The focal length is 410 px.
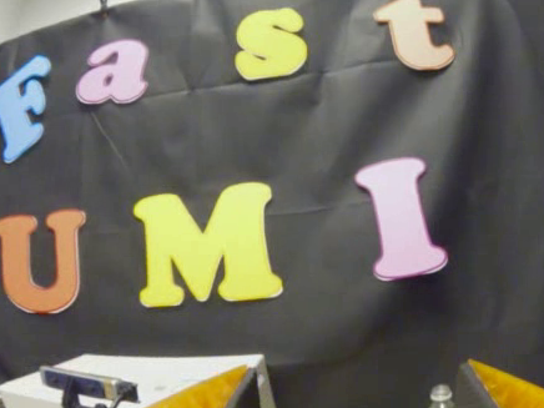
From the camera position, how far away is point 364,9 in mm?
999

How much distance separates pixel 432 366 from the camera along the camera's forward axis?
791 mm

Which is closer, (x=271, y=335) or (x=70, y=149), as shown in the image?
(x=271, y=335)

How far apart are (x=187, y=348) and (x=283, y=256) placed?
35.7 cm

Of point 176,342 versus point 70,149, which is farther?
point 70,149

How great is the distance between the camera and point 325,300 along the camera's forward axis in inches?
34.34

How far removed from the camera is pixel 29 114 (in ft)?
3.574

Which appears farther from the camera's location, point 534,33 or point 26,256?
point 26,256

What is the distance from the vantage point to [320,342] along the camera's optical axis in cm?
84.6

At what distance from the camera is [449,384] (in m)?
0.772

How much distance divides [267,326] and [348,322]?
0.621 ft

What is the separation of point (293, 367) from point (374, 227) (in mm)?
415

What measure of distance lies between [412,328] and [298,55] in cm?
83.5

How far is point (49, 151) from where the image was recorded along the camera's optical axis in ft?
3.423

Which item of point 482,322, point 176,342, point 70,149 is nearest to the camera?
point 482,322

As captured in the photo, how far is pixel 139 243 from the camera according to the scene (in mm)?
988

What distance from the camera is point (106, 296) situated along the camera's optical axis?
3.160ft

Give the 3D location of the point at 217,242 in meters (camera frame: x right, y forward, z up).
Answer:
(-0.133, 0.955, -0.105)

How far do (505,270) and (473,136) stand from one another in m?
0.374

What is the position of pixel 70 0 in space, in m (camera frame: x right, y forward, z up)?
(-1.005, 1.473, 1.068)

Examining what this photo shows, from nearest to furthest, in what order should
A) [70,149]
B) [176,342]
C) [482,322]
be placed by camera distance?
[482,322] → [176,342] → [70,149]

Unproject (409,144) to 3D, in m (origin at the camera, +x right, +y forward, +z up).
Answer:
(0.324, 0.898, 0.164)

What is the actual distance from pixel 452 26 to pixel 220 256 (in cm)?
93.5
